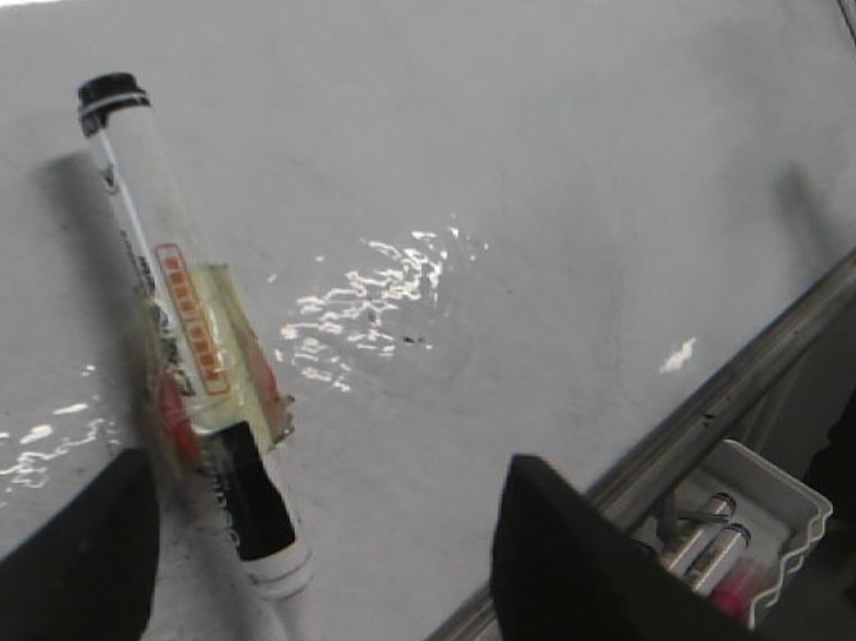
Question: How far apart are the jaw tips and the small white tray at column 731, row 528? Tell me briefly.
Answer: Something like 0.449 m.

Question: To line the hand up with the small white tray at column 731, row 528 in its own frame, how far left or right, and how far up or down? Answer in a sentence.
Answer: Move the gripper 0.237 m to the right and 0.235 m down.

